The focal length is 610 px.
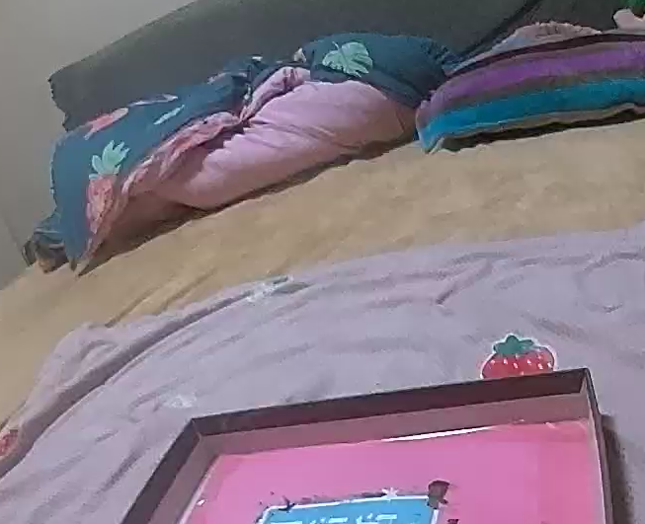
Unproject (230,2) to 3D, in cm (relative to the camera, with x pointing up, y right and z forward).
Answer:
(97.3, -34.9, 208.2)

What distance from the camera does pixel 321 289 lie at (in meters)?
0.682

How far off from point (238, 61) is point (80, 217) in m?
0.565

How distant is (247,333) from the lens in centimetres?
65.4

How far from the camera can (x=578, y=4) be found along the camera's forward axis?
1727mm

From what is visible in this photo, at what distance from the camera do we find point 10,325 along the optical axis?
1.297 meters

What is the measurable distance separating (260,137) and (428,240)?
2.319 feet

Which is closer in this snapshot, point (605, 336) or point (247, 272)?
point (605, 336)

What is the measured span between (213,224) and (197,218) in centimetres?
16.5

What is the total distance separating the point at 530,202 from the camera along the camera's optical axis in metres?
0.771

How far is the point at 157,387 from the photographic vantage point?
61.0 centimetres

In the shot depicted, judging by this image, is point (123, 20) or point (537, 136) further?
point (123, 20)

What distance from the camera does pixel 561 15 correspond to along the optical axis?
5.750 ft

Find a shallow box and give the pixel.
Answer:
(601,520)

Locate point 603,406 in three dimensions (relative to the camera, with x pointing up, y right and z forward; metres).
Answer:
(-0.088, 0.182, 0.357)

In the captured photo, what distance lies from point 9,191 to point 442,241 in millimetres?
2675

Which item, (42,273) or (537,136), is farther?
(42,273)

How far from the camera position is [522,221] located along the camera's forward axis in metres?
0.723
